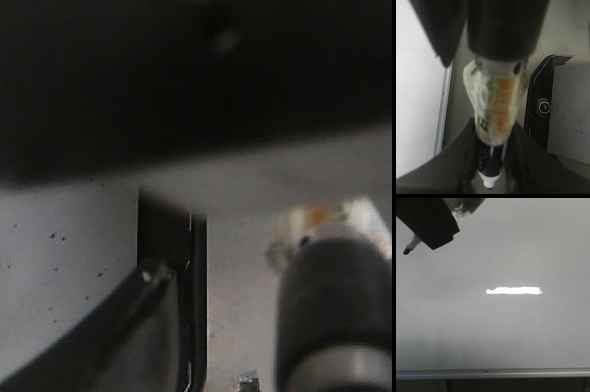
Are my fingertips within 1cm of the black cylinder seen at x=341, y=332? Answer in JSON.
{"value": false}

